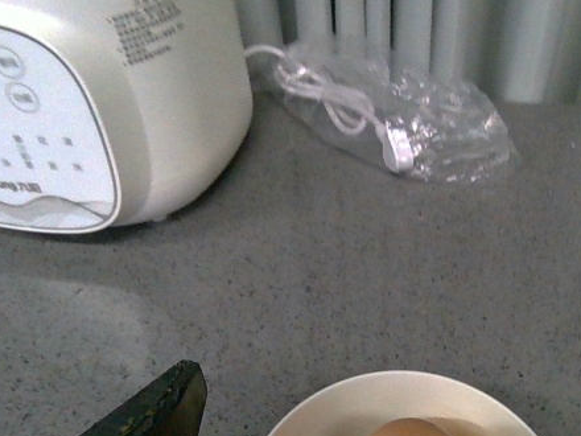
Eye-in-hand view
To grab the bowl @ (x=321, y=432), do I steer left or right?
left
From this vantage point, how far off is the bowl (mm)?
216
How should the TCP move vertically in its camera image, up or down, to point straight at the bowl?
down
